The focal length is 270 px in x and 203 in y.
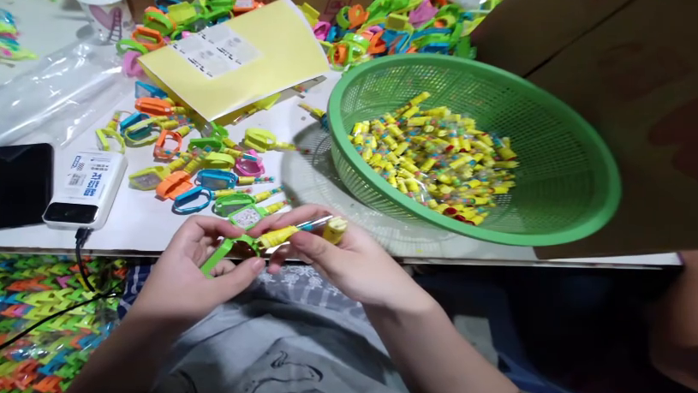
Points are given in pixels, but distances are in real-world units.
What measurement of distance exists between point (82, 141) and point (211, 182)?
0.23 m

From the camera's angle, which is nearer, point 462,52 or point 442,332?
point 442,332

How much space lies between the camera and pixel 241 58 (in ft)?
1.42

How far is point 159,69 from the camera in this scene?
0.41 m

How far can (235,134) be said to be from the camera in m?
0.42

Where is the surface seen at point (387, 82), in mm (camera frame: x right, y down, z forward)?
(62, -276, 559)

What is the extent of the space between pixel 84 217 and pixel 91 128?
0.21 meters

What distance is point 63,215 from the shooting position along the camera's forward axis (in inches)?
9.05

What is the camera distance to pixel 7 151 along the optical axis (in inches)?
10.00

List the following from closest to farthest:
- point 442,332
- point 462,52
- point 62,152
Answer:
point 442,332
point 62,152
point 462,52

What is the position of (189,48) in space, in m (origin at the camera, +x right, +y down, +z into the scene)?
(-0.265, -0.343, 0.409)

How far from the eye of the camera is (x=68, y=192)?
0.800 ft

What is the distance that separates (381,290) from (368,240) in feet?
0.16

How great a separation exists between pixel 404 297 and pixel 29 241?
0.43 m

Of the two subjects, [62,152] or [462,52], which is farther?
[462,52]

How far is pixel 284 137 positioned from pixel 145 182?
246 mm

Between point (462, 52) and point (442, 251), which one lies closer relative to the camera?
point (442, 251)

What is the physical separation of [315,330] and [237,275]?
26.9 cm

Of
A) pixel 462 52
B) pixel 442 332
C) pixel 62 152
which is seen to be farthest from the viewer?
pixel 462 52

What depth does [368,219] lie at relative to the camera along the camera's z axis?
0.45 meters

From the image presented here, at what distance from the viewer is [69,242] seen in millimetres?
247

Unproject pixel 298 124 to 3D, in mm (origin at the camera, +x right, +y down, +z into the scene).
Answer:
(-89, -170, 482)

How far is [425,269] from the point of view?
107.2 cm
